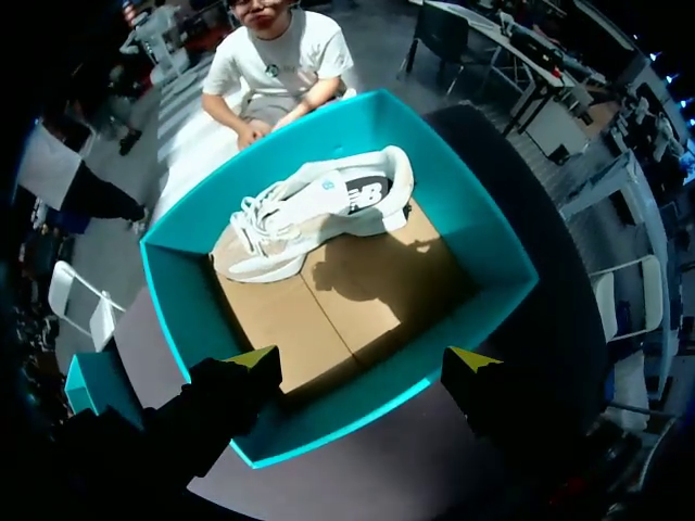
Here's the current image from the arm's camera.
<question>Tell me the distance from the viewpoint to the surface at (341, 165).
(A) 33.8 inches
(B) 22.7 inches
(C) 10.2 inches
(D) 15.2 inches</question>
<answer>C</answer>
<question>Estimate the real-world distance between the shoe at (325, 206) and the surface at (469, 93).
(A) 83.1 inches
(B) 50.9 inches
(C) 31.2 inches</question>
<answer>A</answer>
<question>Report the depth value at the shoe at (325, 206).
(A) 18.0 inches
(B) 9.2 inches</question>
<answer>B</answer>
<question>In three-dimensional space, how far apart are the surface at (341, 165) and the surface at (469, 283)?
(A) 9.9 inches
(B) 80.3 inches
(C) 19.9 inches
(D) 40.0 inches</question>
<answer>A</answer>
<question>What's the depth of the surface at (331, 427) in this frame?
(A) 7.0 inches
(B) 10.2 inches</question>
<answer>A</answer>
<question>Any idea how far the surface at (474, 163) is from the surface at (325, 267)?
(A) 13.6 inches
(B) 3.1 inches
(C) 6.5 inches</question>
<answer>A</answer>
